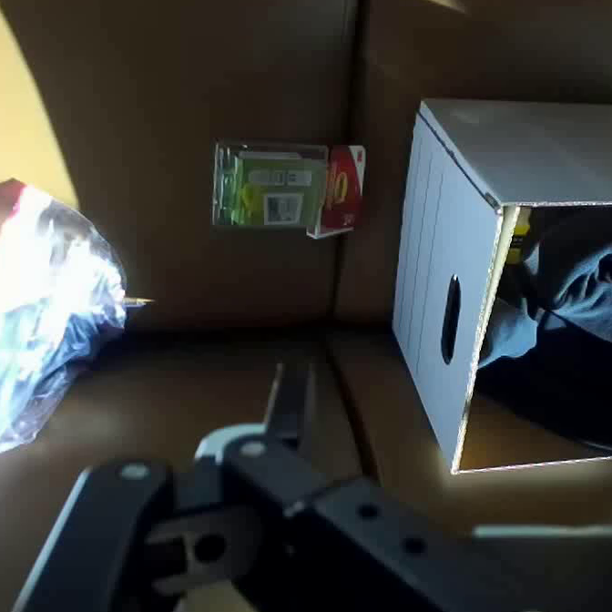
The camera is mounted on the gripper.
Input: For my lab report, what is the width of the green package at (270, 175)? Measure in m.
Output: Probably around 0.122 m.
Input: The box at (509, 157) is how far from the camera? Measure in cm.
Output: Roughly 62.4 cm from the viewpoint.
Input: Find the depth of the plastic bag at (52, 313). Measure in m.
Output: Somewhere near 0.691 m.
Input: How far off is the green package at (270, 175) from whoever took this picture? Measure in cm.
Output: The depth is 72.2 cm.
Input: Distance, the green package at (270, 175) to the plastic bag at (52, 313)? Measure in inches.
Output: roughly 10.6 in
